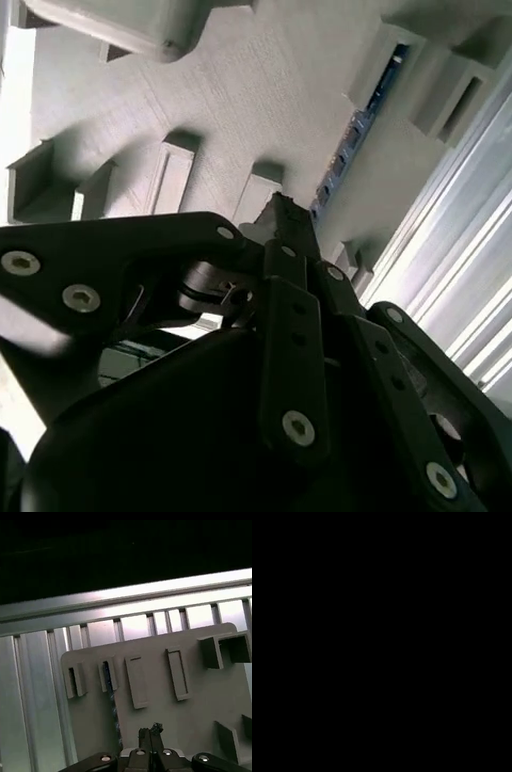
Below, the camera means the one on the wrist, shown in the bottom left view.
> Quick one: the spot at pixel <27, 544> nearer the lens than the grey fixture plate at <198, 699>?
nope
> the camera and the spot at pixel <0, 759> less than 100 mm apart?
nope
> Say the depth of the spot at pixel <249, 621>.
248 mm from the camera.
> How far back from the lens is the spot at pixel <165, 632>?
Around 247 mm.
> please estimate depth for the spot at pixel <146, 744>
The spot at pixel <146, 744> sits about 131 mm away.
> Under 600 mm from the camera, the spot at pixel <83, 644>?
yep
> I need the actual distance from the grey fixture plate at <198, 699> to the spot at pixel <27, 544>, not the on-screen one.
It comes to 1079 mm.
> Estimate depth: the spot at pixel <108, 590>.
Close to 250 mm.
